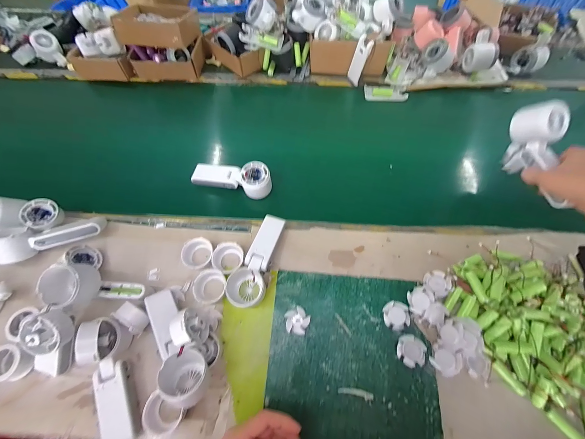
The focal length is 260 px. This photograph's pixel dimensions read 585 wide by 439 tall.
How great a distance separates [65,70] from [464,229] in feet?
3.50

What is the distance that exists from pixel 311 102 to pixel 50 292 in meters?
0.70

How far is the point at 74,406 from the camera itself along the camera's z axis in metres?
0.37

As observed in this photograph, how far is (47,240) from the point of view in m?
0.44

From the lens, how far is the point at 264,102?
2.494 feet

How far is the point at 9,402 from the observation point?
0.37 metres

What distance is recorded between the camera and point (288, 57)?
66.7cm

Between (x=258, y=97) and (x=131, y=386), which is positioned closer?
(x=131, y=386)

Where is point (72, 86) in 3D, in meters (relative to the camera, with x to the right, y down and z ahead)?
(-0.626, -0.378, 0.731)

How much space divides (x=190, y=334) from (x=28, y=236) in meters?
0.35

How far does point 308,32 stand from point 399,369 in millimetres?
741

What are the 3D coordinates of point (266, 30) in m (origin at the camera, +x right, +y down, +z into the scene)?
(-0.062, -0.456, 0.621)

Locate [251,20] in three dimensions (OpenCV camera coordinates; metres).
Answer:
(-0.098, -0.478, 0.618)

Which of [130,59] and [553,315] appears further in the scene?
[130,59]

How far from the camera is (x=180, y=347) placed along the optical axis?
13.64 inches

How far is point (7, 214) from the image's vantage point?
0.45 meters

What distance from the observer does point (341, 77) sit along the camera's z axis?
2.237ft

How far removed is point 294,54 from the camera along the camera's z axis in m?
0.66

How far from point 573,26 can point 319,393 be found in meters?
1.19

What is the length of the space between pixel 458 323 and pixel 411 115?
561mm
